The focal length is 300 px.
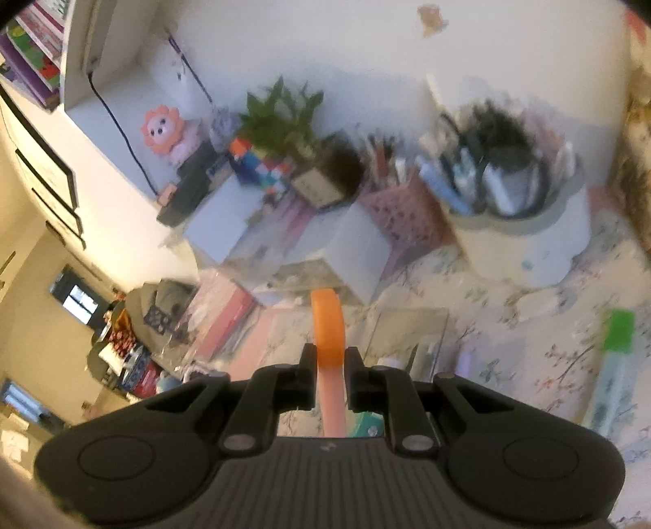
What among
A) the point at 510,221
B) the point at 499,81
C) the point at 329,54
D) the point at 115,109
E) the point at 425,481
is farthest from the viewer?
the point at 115,109

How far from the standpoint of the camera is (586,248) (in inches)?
8.48

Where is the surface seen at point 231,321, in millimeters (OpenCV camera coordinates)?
(-232, 93, 703)

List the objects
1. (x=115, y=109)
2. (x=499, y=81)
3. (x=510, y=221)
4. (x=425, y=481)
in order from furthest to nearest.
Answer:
(x=115, y=109), (x=499, y=81), (x=510, y=221), (x=425, y=481)

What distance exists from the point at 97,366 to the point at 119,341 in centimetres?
52.3

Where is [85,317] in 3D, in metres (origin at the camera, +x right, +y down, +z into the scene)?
(-3.656, 0.528, 3.468)

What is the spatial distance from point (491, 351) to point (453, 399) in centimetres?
20.1

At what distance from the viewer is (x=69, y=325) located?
3.402 metres

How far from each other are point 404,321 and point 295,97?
290 millimetres

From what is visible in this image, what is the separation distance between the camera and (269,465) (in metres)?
0.050

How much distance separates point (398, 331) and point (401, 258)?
4.52 inches

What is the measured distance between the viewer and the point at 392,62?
0.259 metres

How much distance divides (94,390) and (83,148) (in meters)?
4.684

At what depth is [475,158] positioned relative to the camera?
200mm

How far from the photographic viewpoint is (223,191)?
0.379m

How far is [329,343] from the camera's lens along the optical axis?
11.9 centimetres

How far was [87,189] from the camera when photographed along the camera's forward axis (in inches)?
34.02

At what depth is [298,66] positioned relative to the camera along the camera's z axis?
11.70 inches

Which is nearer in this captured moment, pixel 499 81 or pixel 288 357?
pixel 499 81

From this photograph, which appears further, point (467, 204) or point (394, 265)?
point (394, 265)

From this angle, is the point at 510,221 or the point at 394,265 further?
the point at 394,265

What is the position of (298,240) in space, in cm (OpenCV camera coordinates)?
(-3.8, -5.6, 39.7)

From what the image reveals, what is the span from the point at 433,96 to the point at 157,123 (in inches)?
14.62
